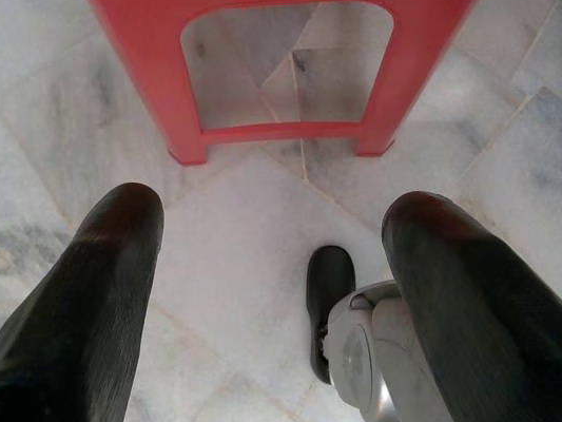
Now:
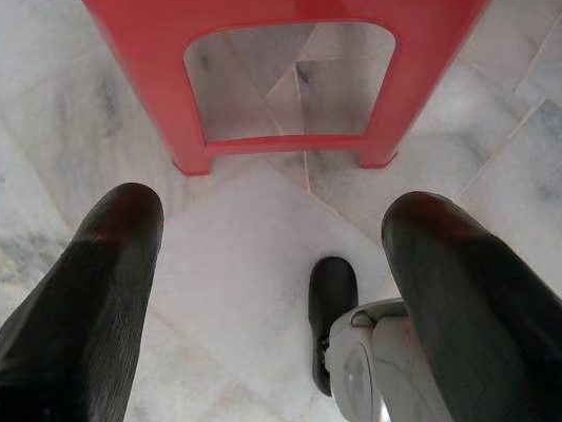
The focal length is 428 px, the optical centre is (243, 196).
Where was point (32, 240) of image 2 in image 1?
[28, 231]
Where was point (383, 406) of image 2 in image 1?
[383, 385]
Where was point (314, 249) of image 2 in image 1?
[312, 238]
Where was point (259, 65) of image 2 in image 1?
[256, 54]
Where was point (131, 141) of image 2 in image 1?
[127, 131]
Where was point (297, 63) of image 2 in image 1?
[294, 52]
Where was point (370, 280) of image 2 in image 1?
[368, 267]
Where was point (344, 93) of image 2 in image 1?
[340, 81]
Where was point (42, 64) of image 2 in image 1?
[36, 54]
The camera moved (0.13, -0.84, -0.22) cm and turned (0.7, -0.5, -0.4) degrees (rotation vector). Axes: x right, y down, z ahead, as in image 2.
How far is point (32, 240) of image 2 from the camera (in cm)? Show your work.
Same point in image 1: (28, 231)
Lens distortion: small
Without the rotation = (28, 231) rotated by (-0.7, 0.5, 0.4) degrees = (32, 235)
Disparity in y = 235 - 240 = -5 px, too small to triangulate
Depth by eye ~ 68.9 cm
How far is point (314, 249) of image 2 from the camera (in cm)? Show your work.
Same point in image 1: (312, 238)
Lens distortion: small
Without the rotation = (312, 238) rotated by (-0.7, 0.5, 0.4) degrees = (316, 244)
Disparity in y = 244 - 249 = -5 px, too small to triangulate
Depth by eye ~ 64.8 cm
